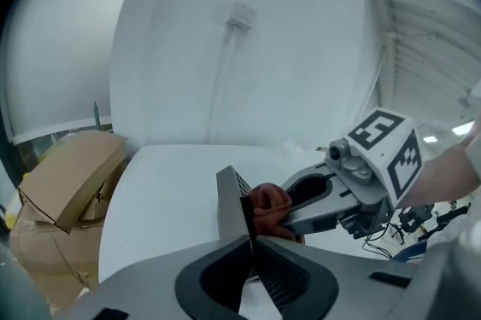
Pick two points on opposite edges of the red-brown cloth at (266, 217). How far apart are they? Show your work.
Physical size ~ 4.0 cm
Opposite edges: (253, 222), (288, 211)
Size in the image = sqrt((288 - 253)**2 + (222 - 211)**2) = 37 px
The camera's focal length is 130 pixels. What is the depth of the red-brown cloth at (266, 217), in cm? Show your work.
Distance from the camera = focal length * physical size / size in the image = 130 * 4.0 / 37 = 14.1 cm
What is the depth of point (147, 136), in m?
0.36
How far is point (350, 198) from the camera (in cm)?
10.9
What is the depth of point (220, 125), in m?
0.51
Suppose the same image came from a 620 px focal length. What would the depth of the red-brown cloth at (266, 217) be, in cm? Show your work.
Distance from the camera = focal length * physical size / size in the image = 620 * 4.0 / 37 = 67.0 cm
